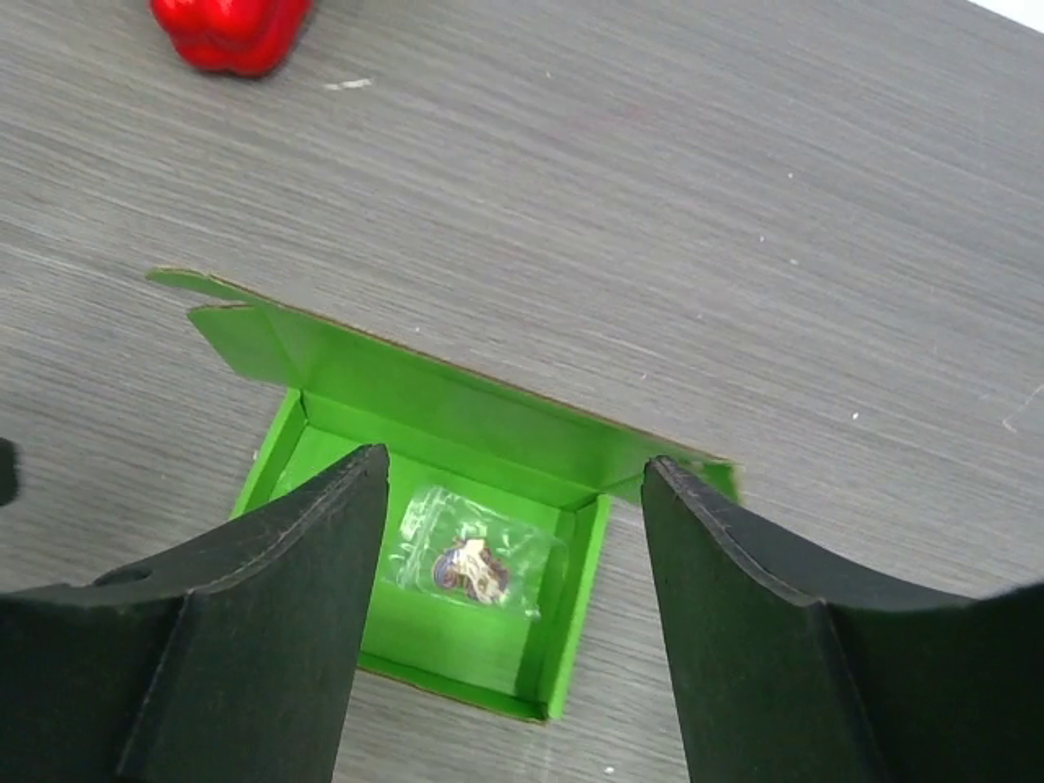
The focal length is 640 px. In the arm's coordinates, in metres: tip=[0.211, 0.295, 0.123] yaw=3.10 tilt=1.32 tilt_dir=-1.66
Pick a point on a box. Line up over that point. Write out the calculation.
Box: pixel (534, 457)
Going straight down, the gripper lands at: (465, 555)
Offset right in the image ≈ 0.017 m
Offset up in the image ≈ 0.024 m
Image right, in the arm's axes = (cos(yaw), sin(yaw)) = (cos(3.10), sin(3.10)) = (-0.999, 0.042)
Image up, in the arm's axes = (-sin(yaw), cos(yaw)) = (-0.042, -0.999)
Move = offset right × image right + offset up × image up = 0.017 × (-0.999, 0.042) + 0.024 × (-0.042, -0.999) = (-0.018, -0.023) m
New position = tip + move = (0.211, 0.295) + (-0.018, -0.023) = (0.193, 0.272) m
Distance to move = √((-0.018)² + (-0.023)²) = 0.029 m
Lined up before moving (within 0.02 m)? 0.029 ≥ 0.02, so no
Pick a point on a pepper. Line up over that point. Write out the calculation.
Pepper: pixel (234, 36)
Going straight down, the gripper lands at: (465, 555)
Offset right in the image ≈ -0.117 m
Offset up in the image ≈ 0.214 m
Image right, in the arm's axes = (cos(yaw), sin(yaw)) = (cos(3.10), sin(3.10)) = (-0.999, 0.042)
Image up, in the arm's axes = (-sin(yaw), cos(yaw)) = (-0.042, -0.999)
Move = offset right × image right + offset up × image up = -0.117 × (-0.999, 0.042) + 0.214 × (-0.042, -0.999) = (0.108, -0.219) m
New position = tip + move = (0.211, 0.295) + (0.108, -0.219) = (0.319, 0.076) m
Distance to move = √(0.108² + (-0.219)²) = 0.244 m
Lined up before moving (within 0.02 m)? 0.244 ≥ 0.02, so no
